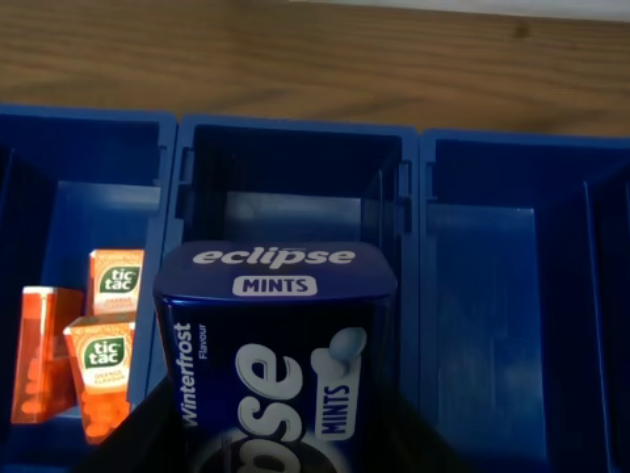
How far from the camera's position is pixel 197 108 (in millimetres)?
265

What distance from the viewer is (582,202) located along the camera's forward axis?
22.0 cm

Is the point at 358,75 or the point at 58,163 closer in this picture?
the point at 58,163

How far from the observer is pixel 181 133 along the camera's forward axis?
0.17 meters

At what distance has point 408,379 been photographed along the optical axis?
0.523ft

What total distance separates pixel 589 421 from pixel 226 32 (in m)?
0.29

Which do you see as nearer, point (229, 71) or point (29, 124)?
point (29, 124)

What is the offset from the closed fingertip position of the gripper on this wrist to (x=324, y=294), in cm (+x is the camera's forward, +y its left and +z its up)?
(-3.2, -0.8, 2.2)

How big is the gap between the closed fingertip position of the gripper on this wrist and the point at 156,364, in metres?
0.08

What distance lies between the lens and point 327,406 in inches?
2.86

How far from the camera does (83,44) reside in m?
0.27

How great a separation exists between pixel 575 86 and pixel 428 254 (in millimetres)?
197

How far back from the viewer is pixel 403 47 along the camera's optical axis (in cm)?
28.3

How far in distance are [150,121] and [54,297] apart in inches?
3.87

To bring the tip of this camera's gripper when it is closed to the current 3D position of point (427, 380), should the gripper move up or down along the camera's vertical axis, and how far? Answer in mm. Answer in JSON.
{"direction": "down", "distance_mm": 21}

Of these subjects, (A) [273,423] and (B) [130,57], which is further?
(B) [130,57]

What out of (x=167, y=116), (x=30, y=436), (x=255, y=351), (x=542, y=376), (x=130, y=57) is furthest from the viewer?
(x=130, y=57)

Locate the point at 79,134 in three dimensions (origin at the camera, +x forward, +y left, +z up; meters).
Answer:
(0.183, 0.104, 0.045)

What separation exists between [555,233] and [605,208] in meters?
0.04

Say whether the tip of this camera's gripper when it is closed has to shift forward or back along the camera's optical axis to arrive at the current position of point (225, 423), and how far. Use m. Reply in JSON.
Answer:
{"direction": "back", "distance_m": 0.027}

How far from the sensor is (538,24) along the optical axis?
0.29 metres

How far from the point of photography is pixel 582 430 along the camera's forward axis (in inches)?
8.22

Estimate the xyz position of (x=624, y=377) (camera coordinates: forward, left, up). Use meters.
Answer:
(0.187, -0.129, -0.059)

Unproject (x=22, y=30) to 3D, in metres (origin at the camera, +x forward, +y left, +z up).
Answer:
(0.267, 0.191, 0.134)

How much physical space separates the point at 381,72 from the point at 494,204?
0.354 feet

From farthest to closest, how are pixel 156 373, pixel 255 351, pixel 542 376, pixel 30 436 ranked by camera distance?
pixel 542 376
pixel 30 436
pixel 156 373
pixel 255 351

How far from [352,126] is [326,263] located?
0.12 metres
